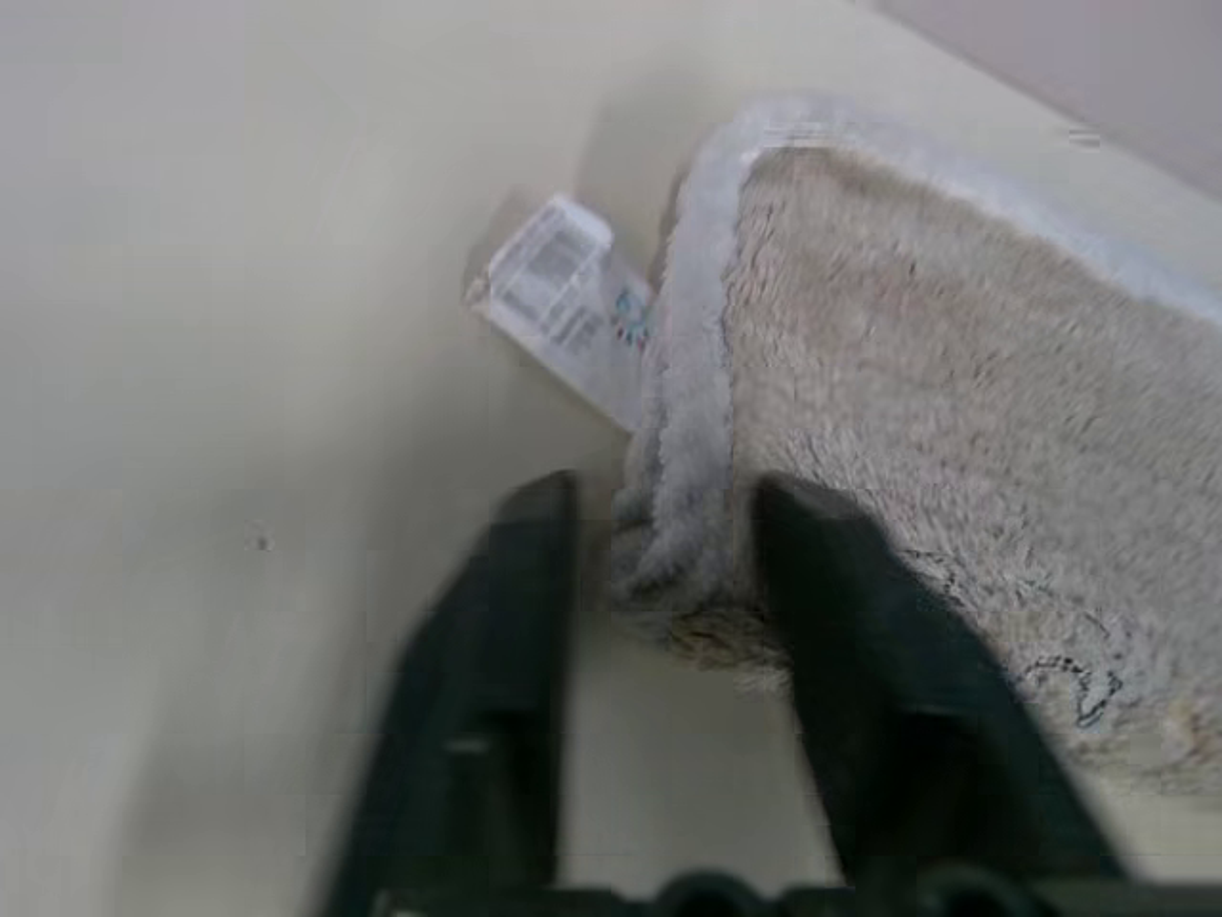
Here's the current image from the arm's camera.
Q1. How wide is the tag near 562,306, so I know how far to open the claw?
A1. 2.8 centimetres

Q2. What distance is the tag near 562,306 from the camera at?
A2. 11.6 centimetres

